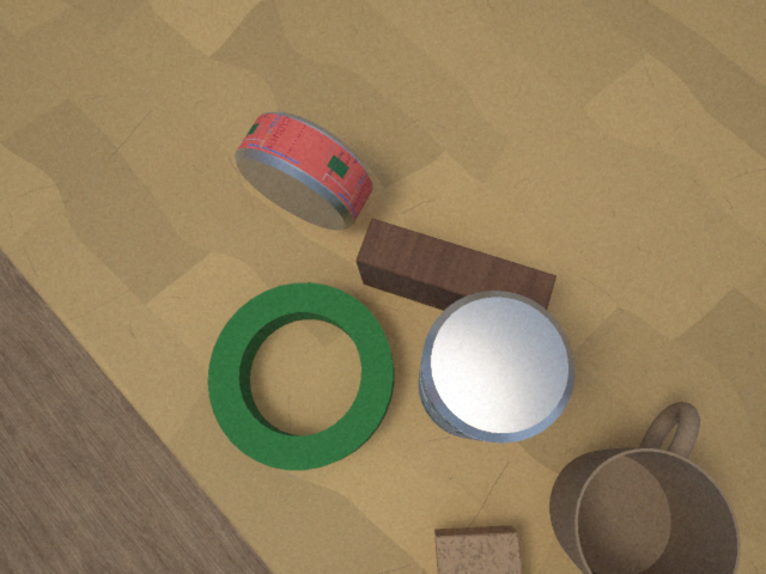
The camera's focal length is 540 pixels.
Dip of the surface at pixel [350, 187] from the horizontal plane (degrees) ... 62
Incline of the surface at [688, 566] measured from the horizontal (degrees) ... 87
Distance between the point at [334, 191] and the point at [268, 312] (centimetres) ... 9
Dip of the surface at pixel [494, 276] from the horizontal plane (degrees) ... 0
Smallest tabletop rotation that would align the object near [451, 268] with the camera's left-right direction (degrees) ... 19
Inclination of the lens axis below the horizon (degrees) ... 75
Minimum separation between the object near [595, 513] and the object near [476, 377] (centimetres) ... 4
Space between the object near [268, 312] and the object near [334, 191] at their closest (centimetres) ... 4
